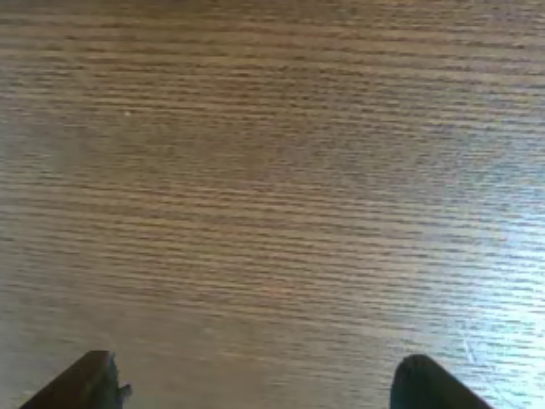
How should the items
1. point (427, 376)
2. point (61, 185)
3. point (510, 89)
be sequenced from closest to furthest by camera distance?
point (427, 376) < point (510, 89) < point (61, 185)

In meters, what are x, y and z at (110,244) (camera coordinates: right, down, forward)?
(-0.048, 0.012, 0.182)

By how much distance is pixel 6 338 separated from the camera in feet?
0.658

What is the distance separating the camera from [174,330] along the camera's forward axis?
7.55 inches

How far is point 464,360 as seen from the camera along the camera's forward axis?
7.25 inches

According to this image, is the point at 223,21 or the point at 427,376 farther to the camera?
the point at 223,21

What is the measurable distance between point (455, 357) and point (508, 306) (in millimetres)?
22

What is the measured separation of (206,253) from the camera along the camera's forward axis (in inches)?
7.08

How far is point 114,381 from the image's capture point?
0.311 ft

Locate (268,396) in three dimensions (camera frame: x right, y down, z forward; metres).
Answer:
(-0.001, 0.060, 0.197)

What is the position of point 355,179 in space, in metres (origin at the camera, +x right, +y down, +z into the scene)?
(0.022, -0.007, 0.166)

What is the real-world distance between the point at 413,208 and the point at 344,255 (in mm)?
24

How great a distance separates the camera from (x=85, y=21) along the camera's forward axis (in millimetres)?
157

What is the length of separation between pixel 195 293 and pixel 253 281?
18 millimetres

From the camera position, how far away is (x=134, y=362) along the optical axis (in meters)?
0.198

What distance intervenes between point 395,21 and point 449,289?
0.076 metres

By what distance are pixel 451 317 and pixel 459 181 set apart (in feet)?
0.136

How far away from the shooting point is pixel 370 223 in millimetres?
170

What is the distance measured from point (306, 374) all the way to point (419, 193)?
0.223 feet

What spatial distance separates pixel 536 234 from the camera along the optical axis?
166 mm

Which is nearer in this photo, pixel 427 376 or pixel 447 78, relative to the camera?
pixel 427 376

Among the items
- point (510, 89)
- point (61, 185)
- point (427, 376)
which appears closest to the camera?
point (427, 376)

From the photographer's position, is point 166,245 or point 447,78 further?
point 166,245
